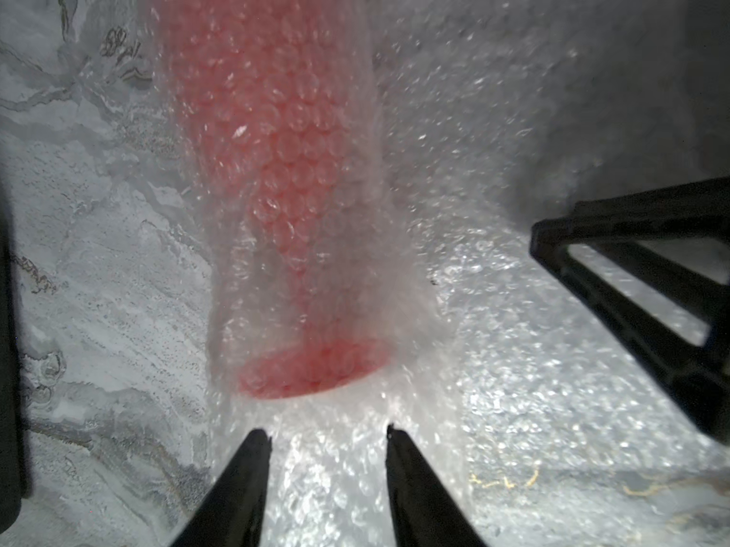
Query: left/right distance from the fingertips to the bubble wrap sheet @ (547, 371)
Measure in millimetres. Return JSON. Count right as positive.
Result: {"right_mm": 107}
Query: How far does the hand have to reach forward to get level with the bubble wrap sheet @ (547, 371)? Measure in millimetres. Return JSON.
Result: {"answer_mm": 58}
